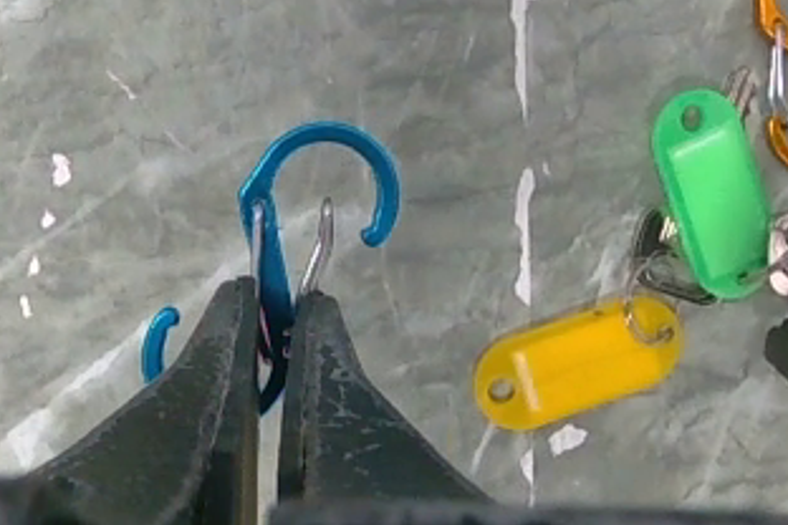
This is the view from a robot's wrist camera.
If this photo were printed on thin paper and viewed through the back against a light, would the yellow tag at 551,369 appear to the left or right of the orange clip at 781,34?
Answer:
Right.
If the yellow tag at 551,369 and the green tag at 710,175 got mixed up and traded places, where would the yellow tag at 551,369 sit relative to the green tag at 710,175 afterward, left or right?
Answer:
Right.
Moving sideways at a steady speed, the green tag at 710,175 would exit the picture slowest by heading which way, left or right?
Answer:
Left.
